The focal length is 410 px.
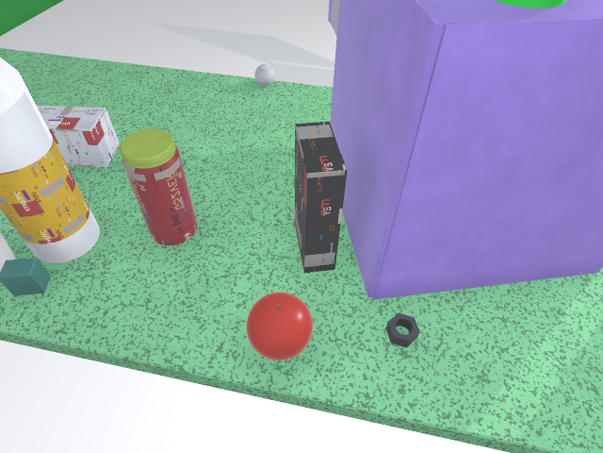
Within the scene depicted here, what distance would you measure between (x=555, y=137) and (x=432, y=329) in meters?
0.249

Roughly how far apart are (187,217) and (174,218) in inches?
0.87

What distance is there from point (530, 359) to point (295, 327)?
0.902ft

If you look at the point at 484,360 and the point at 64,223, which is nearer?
the point at 484,360

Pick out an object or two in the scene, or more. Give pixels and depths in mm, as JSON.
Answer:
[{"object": "nut", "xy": [404, 323], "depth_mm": 484}, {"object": "jar", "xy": [159, 185], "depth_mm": 484}, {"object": "box", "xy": [317, 194], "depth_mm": 438}]

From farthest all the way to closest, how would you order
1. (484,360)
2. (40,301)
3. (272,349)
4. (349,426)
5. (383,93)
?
(349,426) > (40,301) > (484,360) > (272,349) > (383,93)

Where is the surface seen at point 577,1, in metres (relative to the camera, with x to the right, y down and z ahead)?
(0.205, -0.167, 0.304)

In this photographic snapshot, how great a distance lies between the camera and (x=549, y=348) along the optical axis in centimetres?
47.4

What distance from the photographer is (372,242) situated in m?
0.471

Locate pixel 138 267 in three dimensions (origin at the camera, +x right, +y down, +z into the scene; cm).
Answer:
(-21.6, 5.5, 54.3)

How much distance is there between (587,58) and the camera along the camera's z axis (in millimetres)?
303

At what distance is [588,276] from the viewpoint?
543 millimetres

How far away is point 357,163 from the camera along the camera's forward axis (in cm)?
50.4

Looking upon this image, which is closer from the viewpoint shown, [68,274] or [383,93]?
[383,93]

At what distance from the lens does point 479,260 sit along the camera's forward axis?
1.584 ft

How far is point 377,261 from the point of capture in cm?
46.1

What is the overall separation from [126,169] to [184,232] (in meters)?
0.119

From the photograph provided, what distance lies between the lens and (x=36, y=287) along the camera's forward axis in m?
0.502
